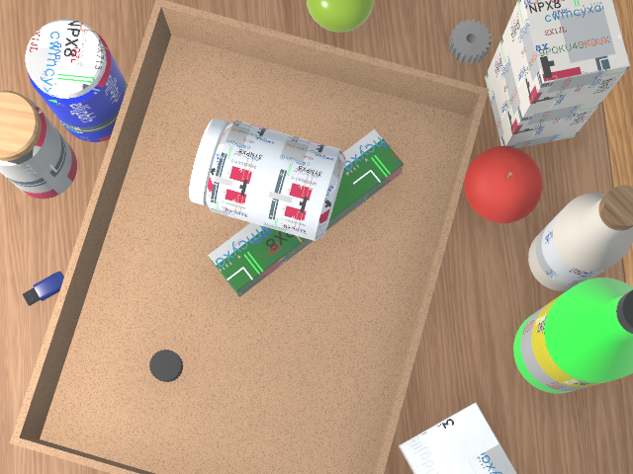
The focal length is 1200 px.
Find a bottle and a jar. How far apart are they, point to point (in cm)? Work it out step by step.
Bottle: pixel (584, 239), depth ~ 91.9 cm
Jar: pixel (267, 178), depth ~ 97.5 cm
Difference in the image plane ~ 24.9 cm
Depth difference = 97.5 - 91.9 = 5.6 cm
Distance = sqrt(difference in the image plane**2 + depth difference**2) = sqrt(24.9**2 + 5.6**2) = 25.5 cm
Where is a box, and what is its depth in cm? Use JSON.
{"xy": [279, 247], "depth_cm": 104.6}
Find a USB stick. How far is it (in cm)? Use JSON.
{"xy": [45, 288], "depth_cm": 107.1}
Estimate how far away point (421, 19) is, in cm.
112.5
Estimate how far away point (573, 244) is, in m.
0.93
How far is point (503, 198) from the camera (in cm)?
103.3
